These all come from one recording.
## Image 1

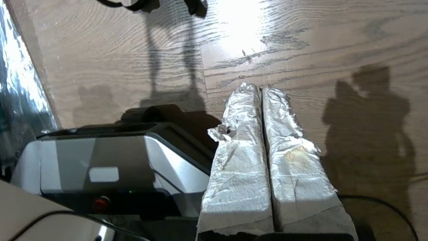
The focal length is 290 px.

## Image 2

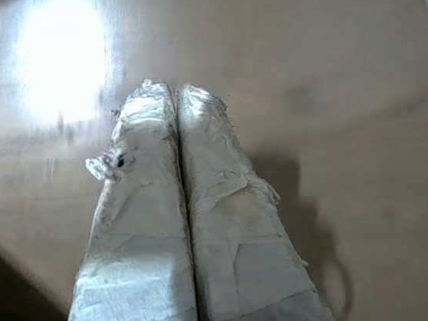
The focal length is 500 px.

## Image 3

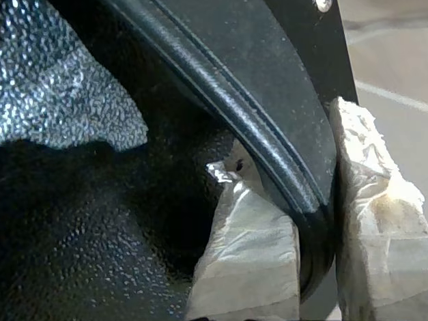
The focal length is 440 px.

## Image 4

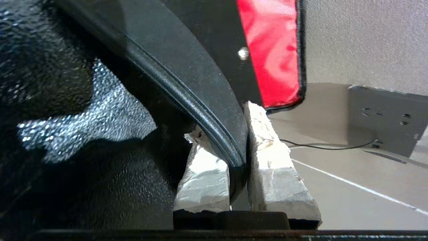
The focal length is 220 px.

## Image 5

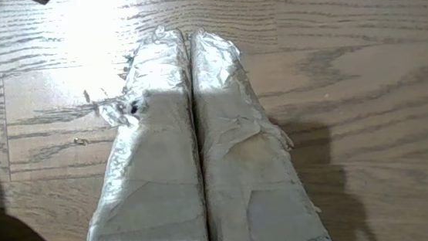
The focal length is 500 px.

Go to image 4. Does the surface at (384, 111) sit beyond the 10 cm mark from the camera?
yes
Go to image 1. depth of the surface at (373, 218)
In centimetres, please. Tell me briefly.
68.3 cm or so.
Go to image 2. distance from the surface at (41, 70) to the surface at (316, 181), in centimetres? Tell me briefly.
Around 34.6 cm.
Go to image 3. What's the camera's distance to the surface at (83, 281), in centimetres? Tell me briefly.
10.9 cm, roughly.
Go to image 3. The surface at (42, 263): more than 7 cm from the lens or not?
yes
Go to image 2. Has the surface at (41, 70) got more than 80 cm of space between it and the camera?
no
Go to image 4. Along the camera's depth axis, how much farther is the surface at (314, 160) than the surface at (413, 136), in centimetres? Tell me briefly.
It's 21.8 cm farther away.
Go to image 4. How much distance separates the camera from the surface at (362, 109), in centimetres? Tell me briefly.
Around 29.4 cm.
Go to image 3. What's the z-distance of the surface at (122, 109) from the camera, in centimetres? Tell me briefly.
Maybe 10.4 cm.
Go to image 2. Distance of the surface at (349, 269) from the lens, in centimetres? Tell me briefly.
I'd estimate 62.6 cm.
